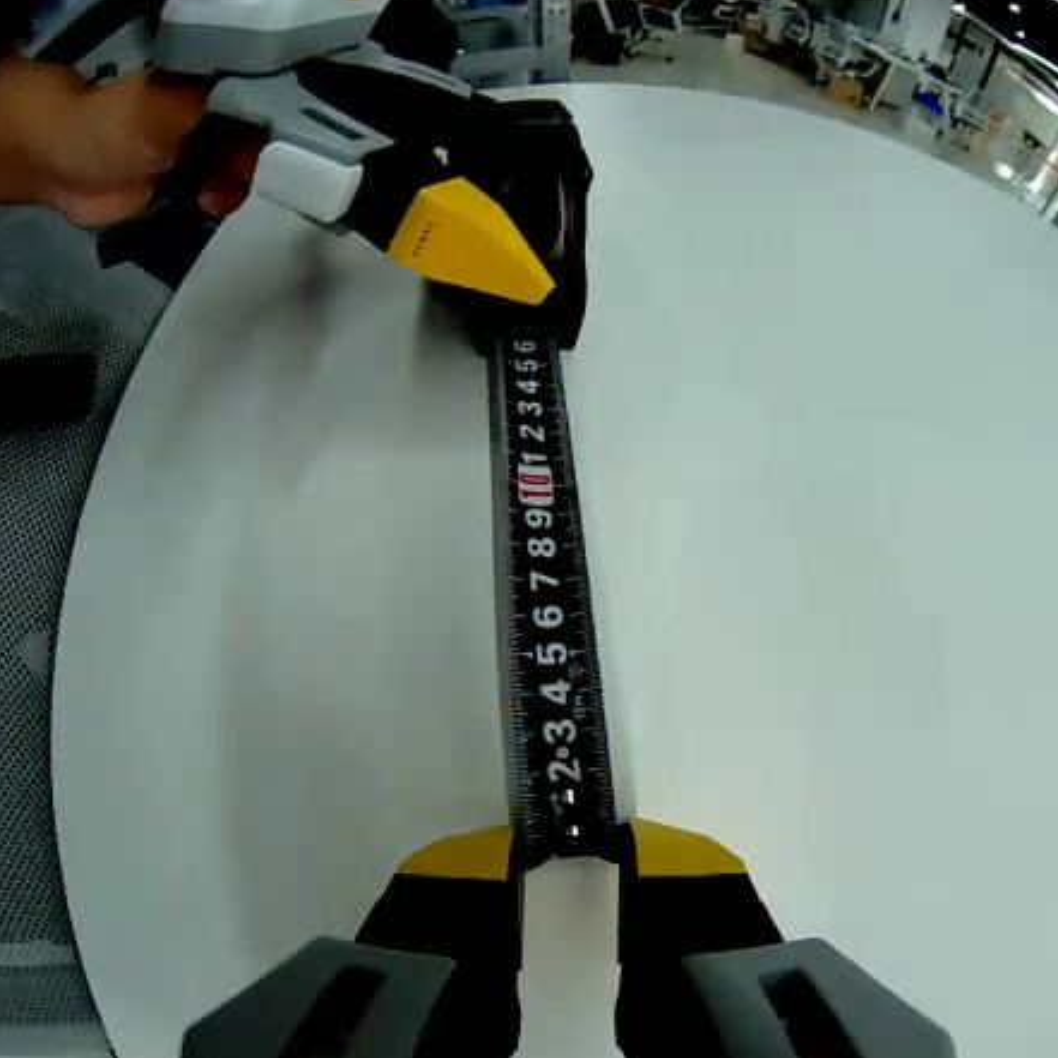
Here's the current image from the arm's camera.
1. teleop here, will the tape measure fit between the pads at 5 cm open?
yes
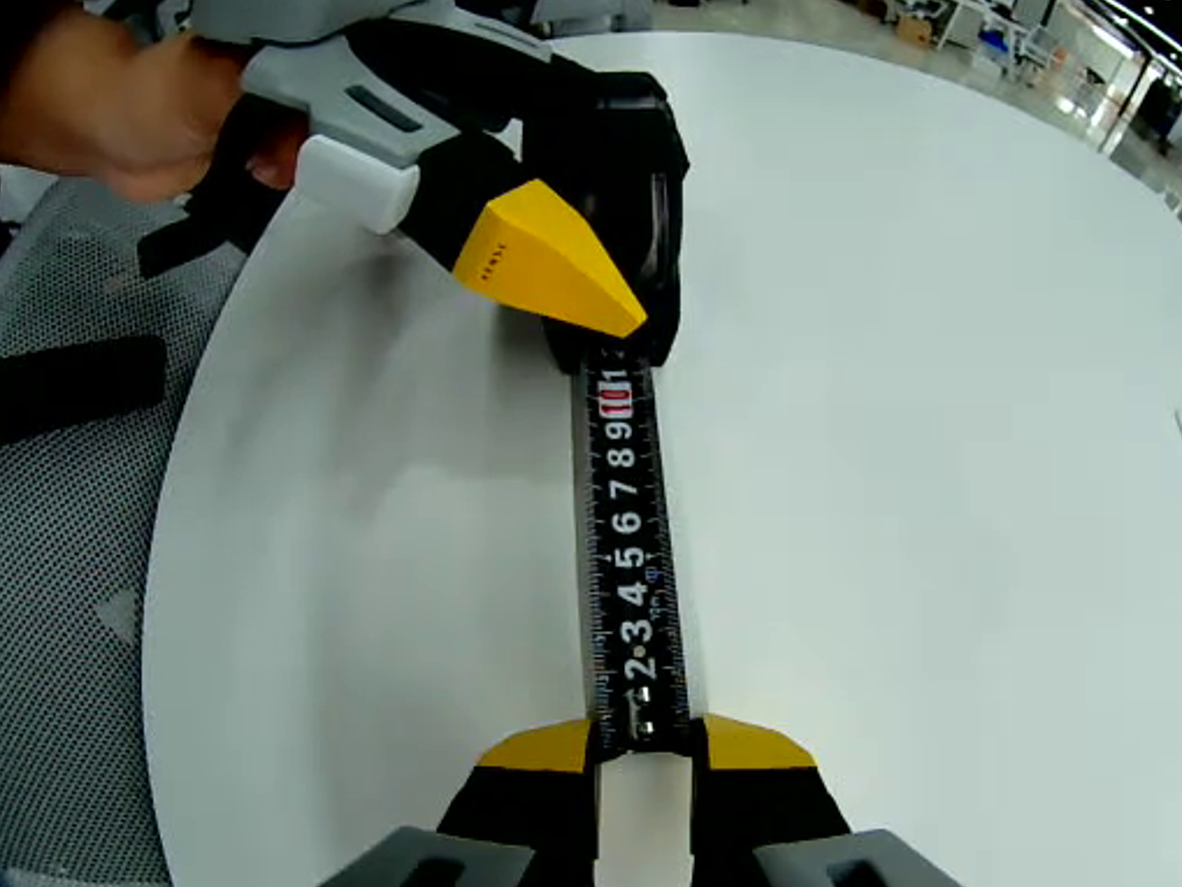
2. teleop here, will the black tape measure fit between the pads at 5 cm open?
yes
